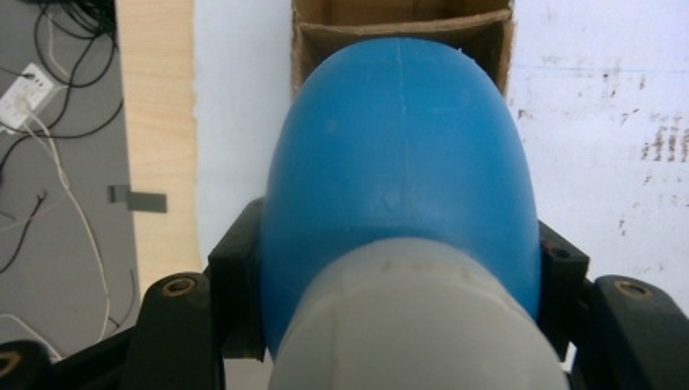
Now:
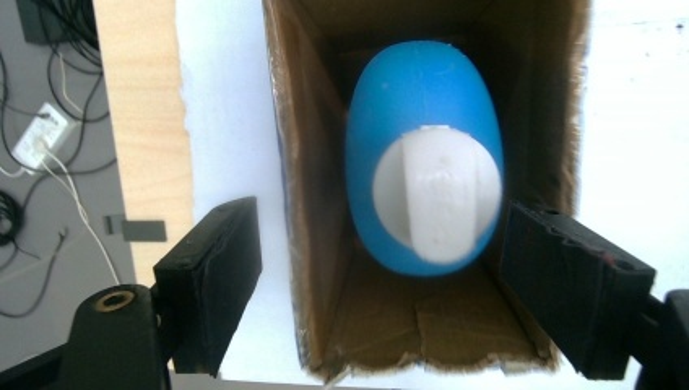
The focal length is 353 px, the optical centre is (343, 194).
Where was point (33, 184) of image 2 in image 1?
[12, 144]
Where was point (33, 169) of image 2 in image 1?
[13, 129]
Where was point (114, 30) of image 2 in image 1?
[134, 20]
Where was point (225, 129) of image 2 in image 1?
[228, 119]
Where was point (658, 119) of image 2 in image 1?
[585, 147]
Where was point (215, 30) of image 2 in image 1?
[227, 31]
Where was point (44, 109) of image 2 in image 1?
[29, 70]
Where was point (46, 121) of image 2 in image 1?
[30, 81]
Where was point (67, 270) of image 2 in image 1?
[43, 233]
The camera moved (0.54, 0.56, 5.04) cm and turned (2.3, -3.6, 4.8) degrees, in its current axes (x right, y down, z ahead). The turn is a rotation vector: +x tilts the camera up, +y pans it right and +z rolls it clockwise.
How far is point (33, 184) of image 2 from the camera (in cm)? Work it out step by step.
Match in image 1: (12, 144)
Lens distortion: small
Corrected for the turn = (12, 144) rotated by (-2.3, 3.6, -4.8) degrees = (50, 186)
Shift in x = 50 − 33 = 17 px
Pixels from centre = 50 − 343 = -293 px
Depth = (focal length × move right − pixels from centre × move ahead) ÷ shift = (353 × 0.54 − (-293) × 5.04) ÷ 17 = (190.62 − (-1476.72)) ÷ 17 = 1667.34 ÷ 17 = 98.1 cm
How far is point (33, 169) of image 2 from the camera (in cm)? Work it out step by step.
Match in image 1: (13, 129)
Lens distortion: small
Corrected for the turn = (13, 129) rotated by (-2.3, 3.6, -4.8) degrees = (50, 172)
Shift in x = 50 − 33 = 17 px
Pixels from centre = 50 − 343 = -293 px
Depth = (focal length × move right − pixels from centre × move ahead) ÷ shift = (353 × 0.54 − (-293) × 5.04) ÷ 17 = (190.62 − (-1476.72)) ÷ 17 = 1667.34 ÷ 17 = 98.1 cm
